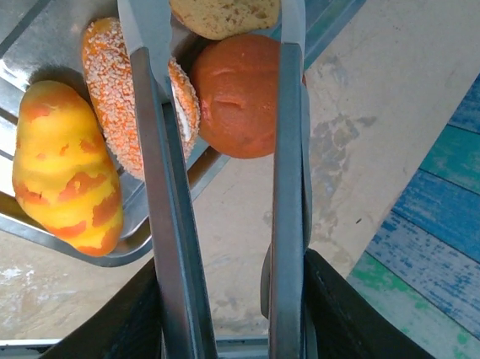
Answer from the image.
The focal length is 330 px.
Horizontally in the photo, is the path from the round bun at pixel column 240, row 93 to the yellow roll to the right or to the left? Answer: Left.
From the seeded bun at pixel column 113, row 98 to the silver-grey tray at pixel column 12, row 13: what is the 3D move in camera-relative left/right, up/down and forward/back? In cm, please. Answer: 5.9 cm to the left, 4.9 cm up, 0.3 cm forward.
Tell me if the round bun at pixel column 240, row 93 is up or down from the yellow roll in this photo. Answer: Up.
